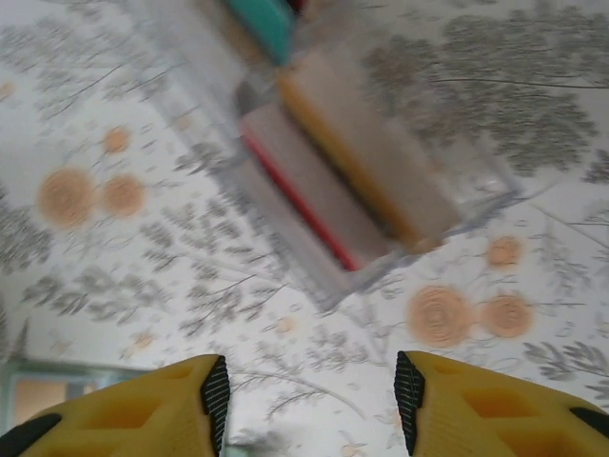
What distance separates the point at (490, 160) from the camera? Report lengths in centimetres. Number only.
22.8
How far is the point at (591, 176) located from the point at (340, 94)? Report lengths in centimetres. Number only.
18.1
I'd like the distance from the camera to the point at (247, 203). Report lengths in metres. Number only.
0.242
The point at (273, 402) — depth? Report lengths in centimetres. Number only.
24.0
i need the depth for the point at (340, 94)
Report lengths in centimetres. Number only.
13.8
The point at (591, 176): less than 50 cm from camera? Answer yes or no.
yes
